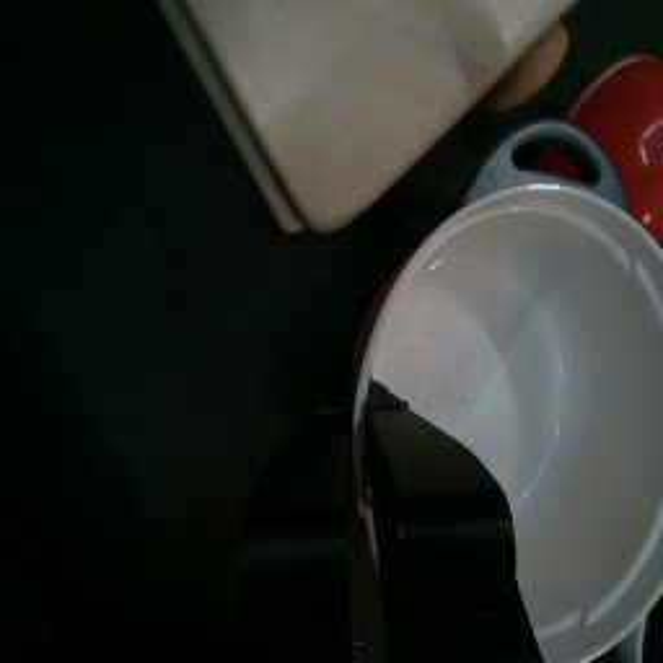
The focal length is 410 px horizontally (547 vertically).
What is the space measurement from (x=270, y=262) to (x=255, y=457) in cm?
5.8

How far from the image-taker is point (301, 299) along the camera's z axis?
0.514 ft

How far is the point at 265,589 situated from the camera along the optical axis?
0.233 ft

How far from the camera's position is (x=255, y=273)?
0.153 metres

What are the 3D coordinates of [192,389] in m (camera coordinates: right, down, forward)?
(-0.054, 0.016, 0.155)

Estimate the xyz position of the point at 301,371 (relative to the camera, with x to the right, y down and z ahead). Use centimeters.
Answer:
(-1.2, 1.1, 16.0)

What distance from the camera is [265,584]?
0.071 metres

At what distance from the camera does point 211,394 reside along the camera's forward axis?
0.513 ft

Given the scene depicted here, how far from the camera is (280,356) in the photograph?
0.158 metres

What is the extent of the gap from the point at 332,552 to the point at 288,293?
0.095m

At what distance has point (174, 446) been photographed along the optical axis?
6.18 inches

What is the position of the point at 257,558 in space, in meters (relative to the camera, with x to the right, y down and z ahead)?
(-0.013, 0.030, 0.071)

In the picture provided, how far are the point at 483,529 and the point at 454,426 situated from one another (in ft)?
0.283

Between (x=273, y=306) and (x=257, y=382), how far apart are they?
0.023 metres

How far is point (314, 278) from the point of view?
0.156 metres

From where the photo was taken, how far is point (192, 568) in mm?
165
